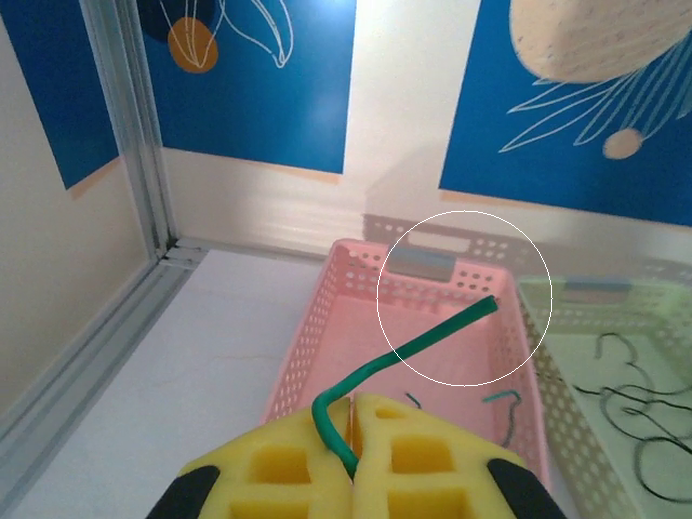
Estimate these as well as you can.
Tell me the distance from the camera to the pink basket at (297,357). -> ~0.388 m
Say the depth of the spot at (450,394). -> ~0.438 m
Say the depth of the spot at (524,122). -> ~0.473 m
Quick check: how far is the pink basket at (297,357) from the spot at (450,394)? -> ~0.168 m
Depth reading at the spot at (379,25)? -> ~0.443 m
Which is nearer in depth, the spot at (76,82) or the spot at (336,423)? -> the spot at (336,423)
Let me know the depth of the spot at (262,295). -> ~0.539 m
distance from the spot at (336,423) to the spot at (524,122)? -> ~0.480 m
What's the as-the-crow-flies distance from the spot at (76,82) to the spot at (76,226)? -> ~0.157 m
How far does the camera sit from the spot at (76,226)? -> ~0.485 m
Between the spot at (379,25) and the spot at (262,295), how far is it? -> ~0.337 m
